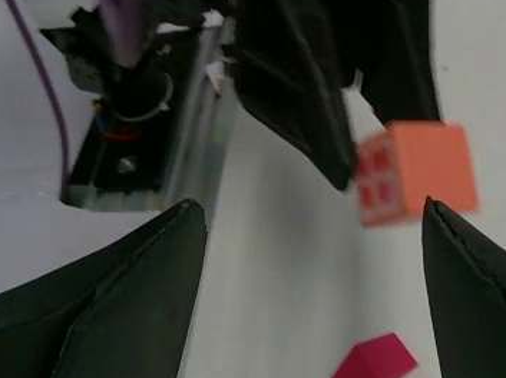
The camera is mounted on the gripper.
Q1. which way to nudge the arm for the orange-red cube @ (417, 159), left or right
A1. right

Q2. Is it a move to the right to line the TCP up with the magenta-red block?
A2. Yes

Q3. The magenta-red block — how far ahead of the fingertips along the approach axis? Report lengths in meters. Digits only.
A3. 0.045

